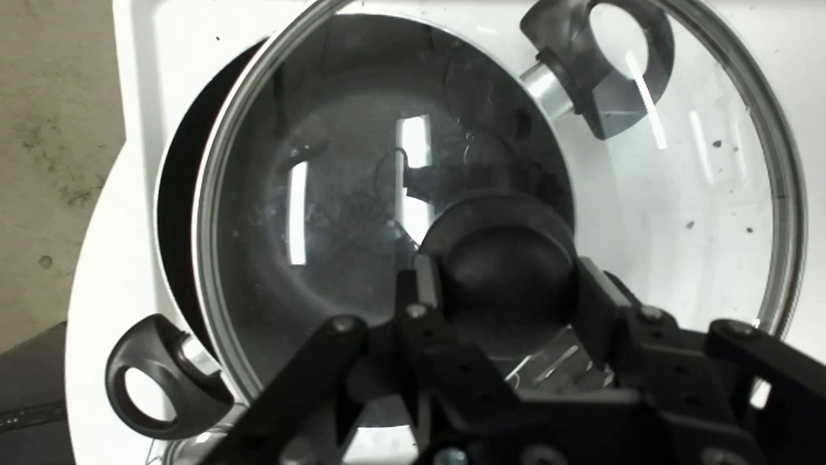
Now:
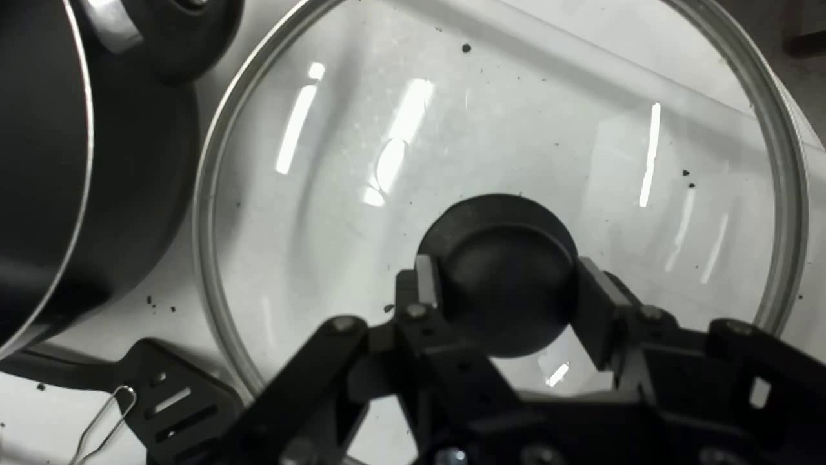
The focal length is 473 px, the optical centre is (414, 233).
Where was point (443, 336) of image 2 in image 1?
on the gripper
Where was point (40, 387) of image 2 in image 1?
hidden
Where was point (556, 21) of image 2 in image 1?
out of view
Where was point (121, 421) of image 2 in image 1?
hidden
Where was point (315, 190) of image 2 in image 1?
[608, 170]
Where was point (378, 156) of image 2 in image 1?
[649, 125]
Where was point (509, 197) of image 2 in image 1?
moved
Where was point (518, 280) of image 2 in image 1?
moved
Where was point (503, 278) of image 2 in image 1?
moved
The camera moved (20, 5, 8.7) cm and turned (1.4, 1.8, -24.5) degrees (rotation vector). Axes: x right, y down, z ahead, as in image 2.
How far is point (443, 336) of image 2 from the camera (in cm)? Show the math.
Same point in image 1: it moves with the camera, so can't triangulate
Depth ~ 11.2 cm
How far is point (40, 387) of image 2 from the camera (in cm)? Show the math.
Same point in image 1: hidden, so can't triangulate
Depth ~ 32.5 cm
